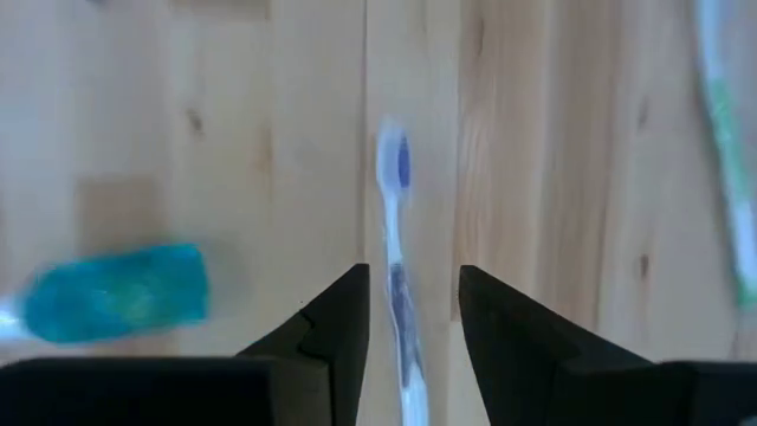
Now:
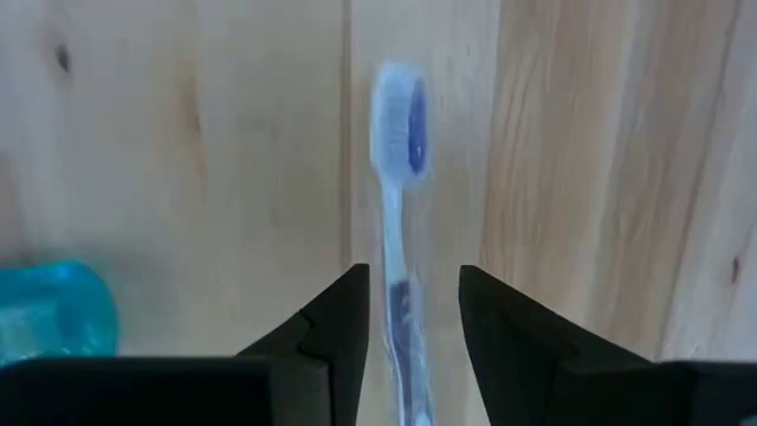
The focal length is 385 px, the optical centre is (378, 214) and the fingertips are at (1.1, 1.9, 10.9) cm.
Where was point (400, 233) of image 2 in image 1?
[396, 229]
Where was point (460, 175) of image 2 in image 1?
[437, 193]
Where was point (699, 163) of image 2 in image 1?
[604, 189]
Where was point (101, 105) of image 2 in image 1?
[213, 146]
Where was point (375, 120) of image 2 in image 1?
[379, 155]
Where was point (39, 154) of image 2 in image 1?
[175, 175]
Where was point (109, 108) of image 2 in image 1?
[218, 148]
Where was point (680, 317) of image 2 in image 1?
[608, 299]
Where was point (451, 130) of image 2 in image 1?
[429, 165]
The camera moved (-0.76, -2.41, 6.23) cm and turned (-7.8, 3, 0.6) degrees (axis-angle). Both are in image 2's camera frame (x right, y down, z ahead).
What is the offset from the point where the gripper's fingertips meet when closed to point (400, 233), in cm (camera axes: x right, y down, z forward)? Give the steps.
Same point in image 1: (396, 229)
Lens distortion: small
Without the rotation = (396, 229) rotated by (7.8, -3, -0.6) degrees = (376, 176)
Disparity in y = 176 - 233 = -57 px
Pixels from centre = 176 - 214 = -38 px
Depth = (focal length * move down - pixels from centre * move ahead) / disparity = (385 * (-2.41) - (-38) * 6.23) / (-57) = (-927.85 - (-236.74)) / (-57) = -691.11 / (-57) = 12.1 cm
Right of the camera = (x - centre x) * depth / focal length = (400 - 378) * 12.1 / 385 = 0.7 cm
Down from the camera = (y - centre y) * depth / focal length = (233 - 214) * 12.1 / 385 = 0.6 cm
Offset = (right, down, depth) - fingertips = (0.7, 0.6, 12.1) - (1.1, 1.9, 10.9) = (-0.4, -1.3, 1.2) cm
If I closed now, would that point be between the fingertips? no
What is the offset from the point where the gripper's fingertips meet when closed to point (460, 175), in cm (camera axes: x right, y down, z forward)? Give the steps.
Same point in image 1: (437, 193)
Lens distortion: small
Without the rotation = (437, 193) rotated by (7.8, -3, -0.6) degrees = (417, 139)
Disparity in x = 417 - 460 = -43 px
Pixels from centre = 417 - 378 = 39 px
Depth = (focal length * move right - pixels from centre * move ahead) / disparity = (385 * (-0.76) - 39 * 6.23) / (-43) = (-292.6 - 242.97) / (-43) = -535.57 / (-43) = 12.5 cm
Right of the camera = (x - centre x) * depth / focal length = (460 - 378) * 12.5 / 385 = 2.7 cm
Down from the camera = (y - centre y) * depth / focal length = (175 - 214) * 12.5 / 385 = -1.3 cm
Offset = (right, down, depth) - fingertips = (2.7, -1.3, 12.5) - (1.1, 1.9, 10.9) = (1.6, -3.2, 1.6) cm
If I closed now, would that point be between the fingertips? no
